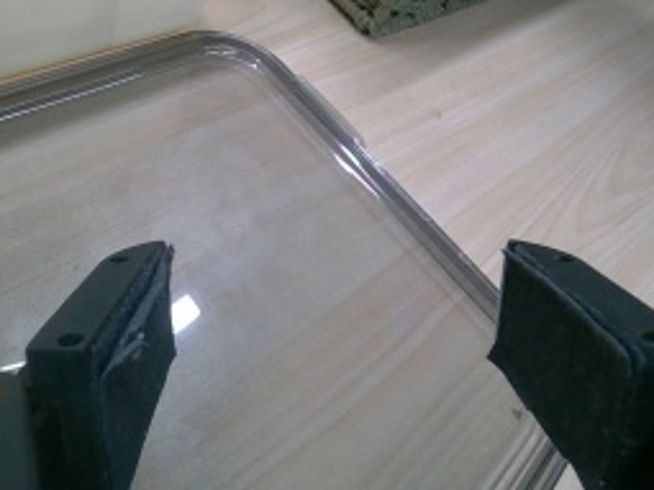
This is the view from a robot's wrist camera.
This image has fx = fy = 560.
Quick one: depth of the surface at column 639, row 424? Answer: 7.1 cm
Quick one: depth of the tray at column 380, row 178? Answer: 22.1 cm
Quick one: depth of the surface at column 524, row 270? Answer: 9.3 cm
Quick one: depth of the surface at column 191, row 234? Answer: 17.6 cm
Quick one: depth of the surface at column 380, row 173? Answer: 22.2 cm
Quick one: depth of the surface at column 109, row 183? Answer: 17.3 cm
